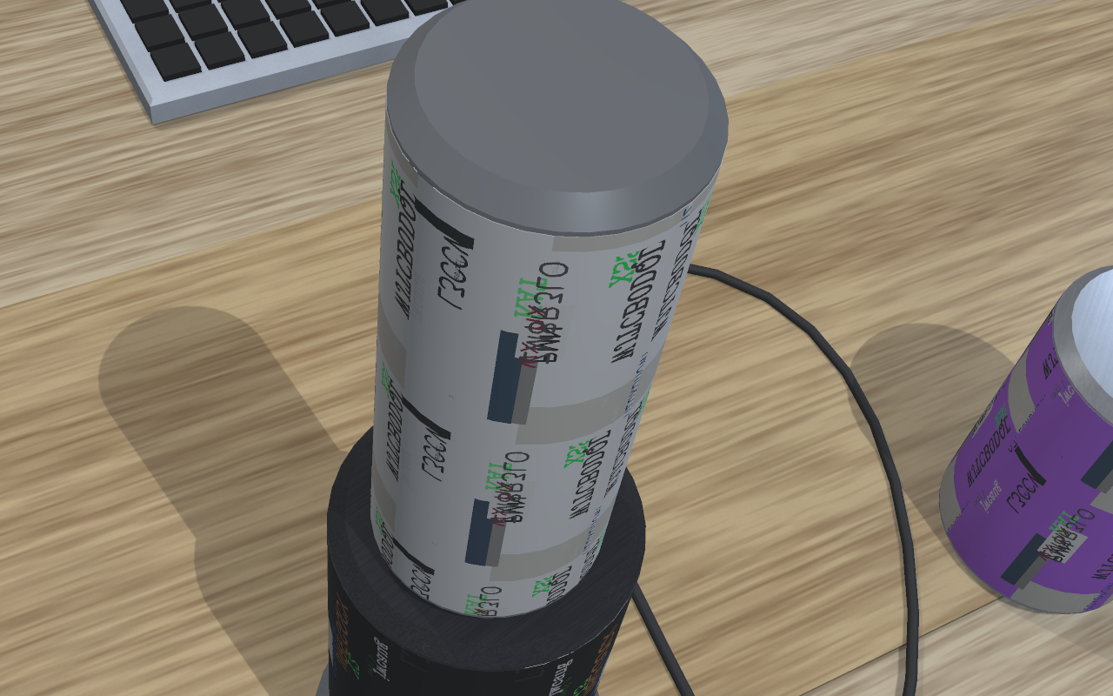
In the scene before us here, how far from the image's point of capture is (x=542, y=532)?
0.890 ft

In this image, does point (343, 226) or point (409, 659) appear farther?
point (343, 226)

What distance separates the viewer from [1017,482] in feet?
1.482

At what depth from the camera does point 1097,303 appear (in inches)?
16.93

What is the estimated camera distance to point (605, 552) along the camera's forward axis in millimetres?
317

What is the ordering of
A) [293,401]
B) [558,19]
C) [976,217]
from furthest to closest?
[976,217], [293,401], [558,19]

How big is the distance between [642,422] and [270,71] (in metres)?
0.220

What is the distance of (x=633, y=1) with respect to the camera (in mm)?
662

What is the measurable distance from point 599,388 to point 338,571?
103 mm

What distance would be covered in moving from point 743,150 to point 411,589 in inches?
14.02

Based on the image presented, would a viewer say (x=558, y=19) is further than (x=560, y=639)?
No

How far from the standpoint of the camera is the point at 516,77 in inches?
8.28

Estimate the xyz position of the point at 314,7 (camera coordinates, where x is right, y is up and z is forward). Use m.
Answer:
(-0.106, 0.149, 0.610)

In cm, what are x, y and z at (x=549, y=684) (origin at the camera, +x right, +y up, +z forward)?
(-0.2, -7.6, 31.6)

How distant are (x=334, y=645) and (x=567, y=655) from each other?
0.069m

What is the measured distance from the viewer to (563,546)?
0.921ft

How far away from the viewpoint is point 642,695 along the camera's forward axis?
1.483 feet

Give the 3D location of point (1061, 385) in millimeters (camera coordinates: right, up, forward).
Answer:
(152, -11, 420)

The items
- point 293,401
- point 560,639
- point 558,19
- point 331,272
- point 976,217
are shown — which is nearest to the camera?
point 558,19

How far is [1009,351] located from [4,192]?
0.403 meters

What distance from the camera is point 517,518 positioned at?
26.4cm

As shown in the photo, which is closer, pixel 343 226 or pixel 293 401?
pixel 293 401

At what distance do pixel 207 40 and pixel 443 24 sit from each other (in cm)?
40.0
